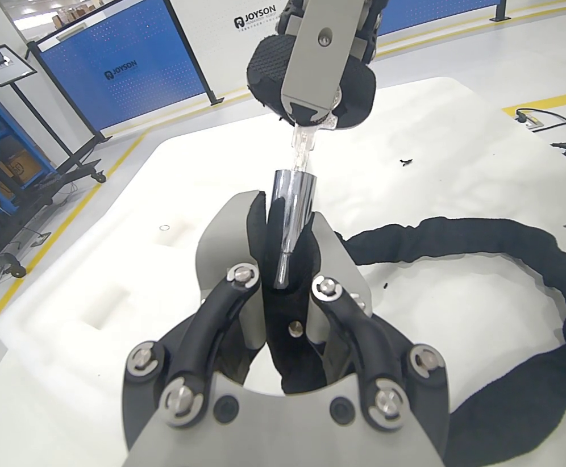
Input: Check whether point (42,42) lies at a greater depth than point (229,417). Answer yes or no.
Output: yes
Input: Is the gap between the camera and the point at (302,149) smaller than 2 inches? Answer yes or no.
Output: no
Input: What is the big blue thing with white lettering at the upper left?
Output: A blue barrier panel
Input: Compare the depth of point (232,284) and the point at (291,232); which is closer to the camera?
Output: point (232,284)
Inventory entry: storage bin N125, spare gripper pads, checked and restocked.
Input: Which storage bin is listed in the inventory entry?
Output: N125
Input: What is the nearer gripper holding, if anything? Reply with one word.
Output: Cylinder
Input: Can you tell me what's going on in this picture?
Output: Two robotic grippers meet over a white work surface, with a shiny metal cylinder held in the nearer one and a clear piece at the tip of the other.
